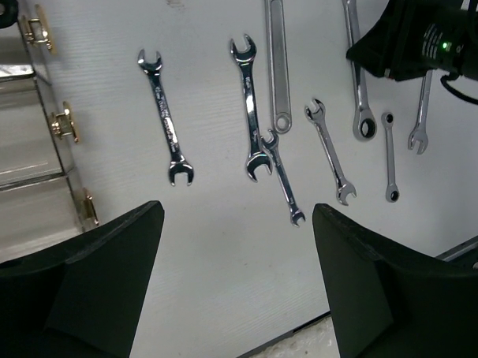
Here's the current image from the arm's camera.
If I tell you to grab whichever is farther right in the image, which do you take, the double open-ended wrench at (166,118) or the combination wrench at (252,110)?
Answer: The combination wrench
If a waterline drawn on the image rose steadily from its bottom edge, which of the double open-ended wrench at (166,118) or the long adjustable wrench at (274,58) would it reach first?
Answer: The double open-ended wrench
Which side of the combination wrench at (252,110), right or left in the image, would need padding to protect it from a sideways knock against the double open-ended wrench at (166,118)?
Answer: Left
